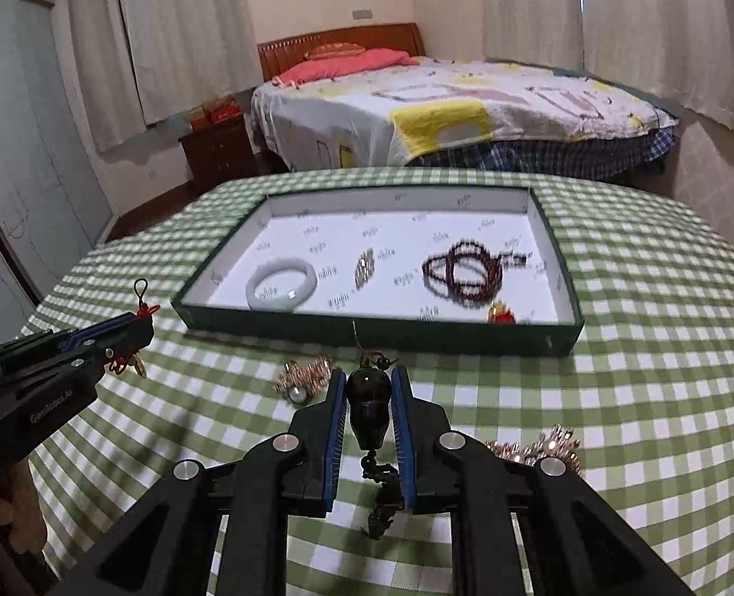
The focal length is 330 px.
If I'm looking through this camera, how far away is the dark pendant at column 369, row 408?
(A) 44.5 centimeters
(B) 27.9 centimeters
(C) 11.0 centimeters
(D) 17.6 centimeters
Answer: (C)
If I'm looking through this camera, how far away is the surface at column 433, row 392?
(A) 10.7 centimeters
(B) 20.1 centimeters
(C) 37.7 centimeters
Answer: (B)
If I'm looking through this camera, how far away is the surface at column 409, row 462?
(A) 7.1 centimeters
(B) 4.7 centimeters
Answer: (A)
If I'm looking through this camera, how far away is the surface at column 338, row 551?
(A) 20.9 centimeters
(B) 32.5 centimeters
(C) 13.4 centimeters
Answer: (C)
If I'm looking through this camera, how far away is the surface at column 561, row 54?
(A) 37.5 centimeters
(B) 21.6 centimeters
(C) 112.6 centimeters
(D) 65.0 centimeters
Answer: (C)
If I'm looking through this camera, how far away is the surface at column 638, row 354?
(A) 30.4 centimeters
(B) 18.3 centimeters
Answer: (B)
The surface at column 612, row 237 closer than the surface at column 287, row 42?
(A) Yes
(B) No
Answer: (A)
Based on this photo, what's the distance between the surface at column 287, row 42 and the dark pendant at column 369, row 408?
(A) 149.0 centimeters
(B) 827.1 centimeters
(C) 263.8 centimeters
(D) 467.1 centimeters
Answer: (C)
